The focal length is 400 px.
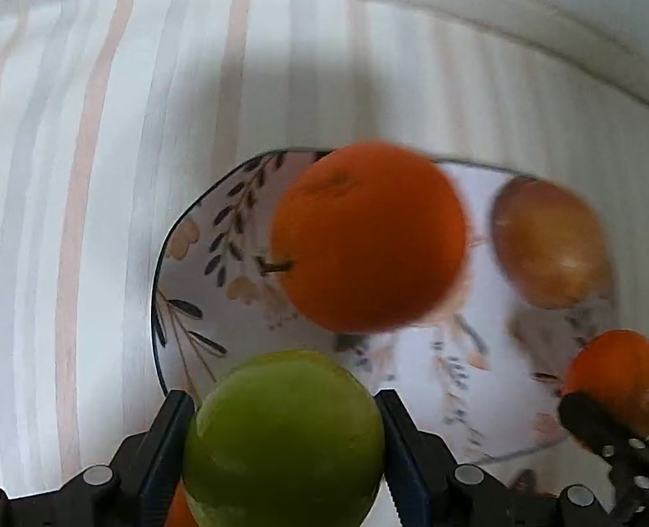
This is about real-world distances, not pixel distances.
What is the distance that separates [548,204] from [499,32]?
184mm

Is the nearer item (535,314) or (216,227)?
(216,227)

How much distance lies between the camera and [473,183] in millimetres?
210

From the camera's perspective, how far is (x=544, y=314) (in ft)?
0.733

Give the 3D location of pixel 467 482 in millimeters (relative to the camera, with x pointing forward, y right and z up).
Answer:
(72, 32, -46)

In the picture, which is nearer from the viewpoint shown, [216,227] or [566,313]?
[216,227]

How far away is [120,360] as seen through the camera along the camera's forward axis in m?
0.180

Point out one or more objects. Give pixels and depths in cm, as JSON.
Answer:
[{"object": "floral plate", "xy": [198, 269], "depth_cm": 17.8}, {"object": "red-yellow apple", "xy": [548, 244], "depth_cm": 17.2}, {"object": "striped tablecloth", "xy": [50, 244], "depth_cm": 18.0}, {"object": "green apple", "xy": [283, 452], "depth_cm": 7.8}]

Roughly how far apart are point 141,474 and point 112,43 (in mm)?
250

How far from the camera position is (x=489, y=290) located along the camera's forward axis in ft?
0.714

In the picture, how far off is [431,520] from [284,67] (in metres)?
0.234

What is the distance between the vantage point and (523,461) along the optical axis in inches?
8.54

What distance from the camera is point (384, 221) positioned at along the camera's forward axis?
132 millimetres

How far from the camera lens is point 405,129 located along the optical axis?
0.753 ft

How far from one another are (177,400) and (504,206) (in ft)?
0.600

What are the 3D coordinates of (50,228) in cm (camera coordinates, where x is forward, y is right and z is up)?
(18.1, -14.9, 2.2)

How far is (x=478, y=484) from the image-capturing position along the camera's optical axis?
7.1cm

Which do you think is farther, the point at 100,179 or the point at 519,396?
the point at 519,396
